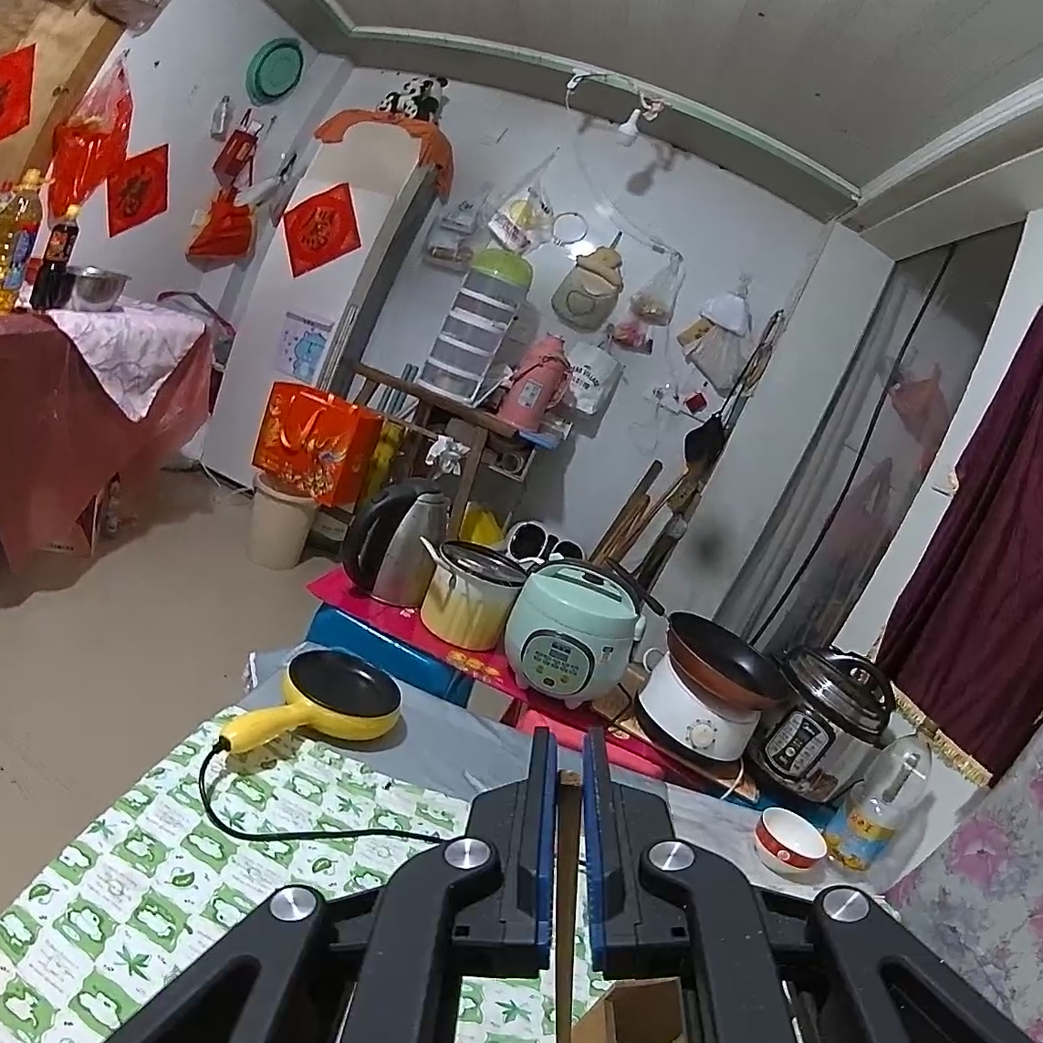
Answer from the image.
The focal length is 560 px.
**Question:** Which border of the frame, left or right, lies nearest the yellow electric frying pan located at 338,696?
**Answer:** Left

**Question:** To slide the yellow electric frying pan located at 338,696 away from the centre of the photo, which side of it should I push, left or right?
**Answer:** Right

